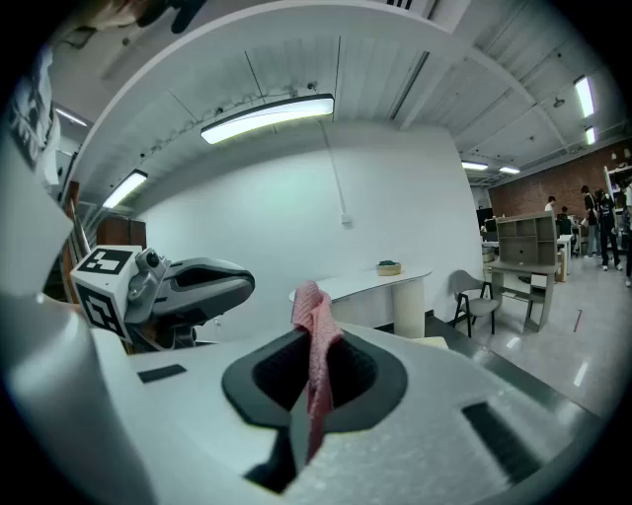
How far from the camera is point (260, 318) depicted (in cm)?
154.8

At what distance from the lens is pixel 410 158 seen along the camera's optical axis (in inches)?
58.77

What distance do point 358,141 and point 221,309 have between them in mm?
2004

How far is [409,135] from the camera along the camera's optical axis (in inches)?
58.68

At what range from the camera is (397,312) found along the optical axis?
3.746 ft

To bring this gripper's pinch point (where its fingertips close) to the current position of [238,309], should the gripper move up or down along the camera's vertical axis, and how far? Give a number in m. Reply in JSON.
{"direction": "down", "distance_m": 0.663}

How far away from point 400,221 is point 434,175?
85.8 cm

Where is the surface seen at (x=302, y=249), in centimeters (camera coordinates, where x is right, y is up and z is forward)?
(-15.0, -0.9, 153.1)

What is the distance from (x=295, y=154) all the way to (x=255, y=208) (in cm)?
77.3

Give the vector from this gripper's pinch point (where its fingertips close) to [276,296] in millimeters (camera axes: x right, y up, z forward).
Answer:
(-428, -472, 1434)

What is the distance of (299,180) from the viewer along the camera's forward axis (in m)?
1.529

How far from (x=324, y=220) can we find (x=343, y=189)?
0.393m

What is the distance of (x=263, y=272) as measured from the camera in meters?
1.542

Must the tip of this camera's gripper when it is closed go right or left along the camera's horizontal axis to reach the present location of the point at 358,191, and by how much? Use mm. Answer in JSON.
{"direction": "right", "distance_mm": 458}

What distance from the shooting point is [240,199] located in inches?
60.85

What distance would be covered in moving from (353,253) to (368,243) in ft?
0.672

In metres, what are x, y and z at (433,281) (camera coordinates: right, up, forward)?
(1.386, -0.402, 1.496)

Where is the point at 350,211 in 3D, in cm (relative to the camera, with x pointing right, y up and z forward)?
(34.6, 38.5, 151.8)

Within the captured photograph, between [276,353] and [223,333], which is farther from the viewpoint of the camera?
[223,333]

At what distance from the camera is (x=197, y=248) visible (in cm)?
156.5

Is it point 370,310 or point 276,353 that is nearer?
point 276,353

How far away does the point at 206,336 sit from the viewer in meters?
1.563

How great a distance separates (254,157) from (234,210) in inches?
26.91

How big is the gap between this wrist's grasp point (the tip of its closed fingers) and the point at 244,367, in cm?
6.7
